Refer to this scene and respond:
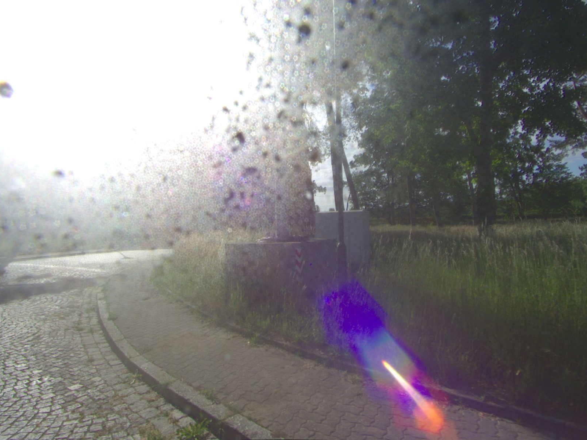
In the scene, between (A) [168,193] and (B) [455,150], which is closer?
(B) [455,150]

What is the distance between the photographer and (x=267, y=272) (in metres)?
5.45

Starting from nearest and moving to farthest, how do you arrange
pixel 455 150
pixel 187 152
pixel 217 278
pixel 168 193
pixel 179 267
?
pixel 217 278
pixel 179 267
pixel 455 150
pixel 168 193
pixel 187 152

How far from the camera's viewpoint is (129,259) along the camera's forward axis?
16835mm

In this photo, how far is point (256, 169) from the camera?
1972 centimetres

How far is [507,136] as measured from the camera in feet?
53.2

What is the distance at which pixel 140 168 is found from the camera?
43.6 metres

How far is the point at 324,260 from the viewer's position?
5863 millimetres

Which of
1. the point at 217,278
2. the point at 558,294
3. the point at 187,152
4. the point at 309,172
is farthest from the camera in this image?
the point at 187,152

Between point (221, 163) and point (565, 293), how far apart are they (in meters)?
18.6

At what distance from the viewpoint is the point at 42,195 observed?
4826 cm

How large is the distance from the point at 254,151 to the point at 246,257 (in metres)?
14.6

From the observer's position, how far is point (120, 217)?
41239mm

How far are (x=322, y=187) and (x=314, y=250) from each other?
59.3ft

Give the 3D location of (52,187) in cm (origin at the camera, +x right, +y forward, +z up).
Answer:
(-3250, 4744, 422)

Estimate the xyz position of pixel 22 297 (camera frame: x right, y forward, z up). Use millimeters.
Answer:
(-6252, 8057, -1721)

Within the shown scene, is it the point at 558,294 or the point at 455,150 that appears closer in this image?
the point at 558,294

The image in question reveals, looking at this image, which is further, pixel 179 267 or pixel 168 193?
pixel 168 193

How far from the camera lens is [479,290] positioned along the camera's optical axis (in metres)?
4.81

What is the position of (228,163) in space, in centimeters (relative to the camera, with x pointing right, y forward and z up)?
(-375, 2057, 309)

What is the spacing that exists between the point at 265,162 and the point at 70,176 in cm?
3729

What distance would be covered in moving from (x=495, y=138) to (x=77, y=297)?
17.6 m

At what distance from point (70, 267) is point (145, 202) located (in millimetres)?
32166
